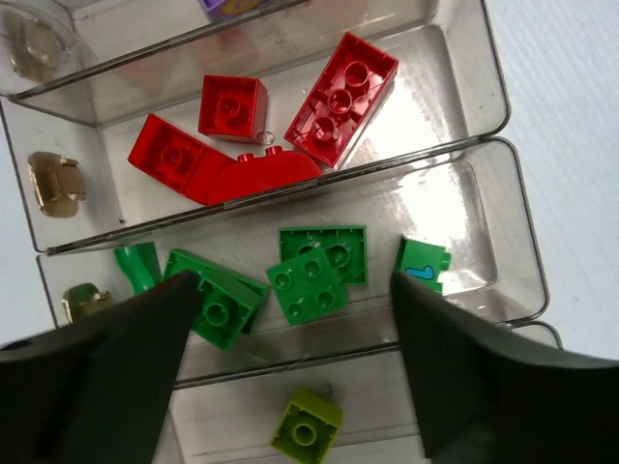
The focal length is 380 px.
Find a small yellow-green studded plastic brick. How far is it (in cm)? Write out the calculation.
Location: (310, 424)
Edges: (284, 416), (333, 441)
Size in pixels = sqrt((333 - 284)^2 + (441 - 416)^2) = 55 px
Physical size: about 3.1 cm
Depth = focal length * physical size / size in pixels = 380 * 3.1 / 55 = 21.4 cm
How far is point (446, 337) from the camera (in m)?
0.094
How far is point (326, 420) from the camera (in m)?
0.210
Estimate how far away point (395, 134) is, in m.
0.217
